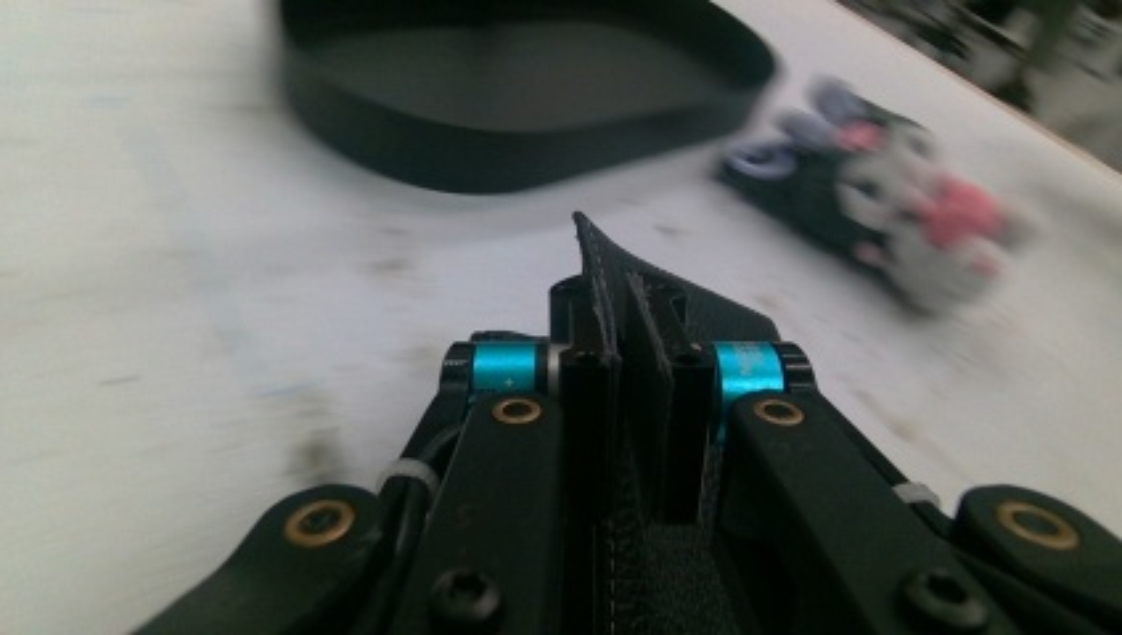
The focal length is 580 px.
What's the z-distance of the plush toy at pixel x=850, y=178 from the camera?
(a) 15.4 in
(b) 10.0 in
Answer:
b
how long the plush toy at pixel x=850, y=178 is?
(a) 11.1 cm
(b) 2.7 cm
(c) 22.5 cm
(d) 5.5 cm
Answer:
a
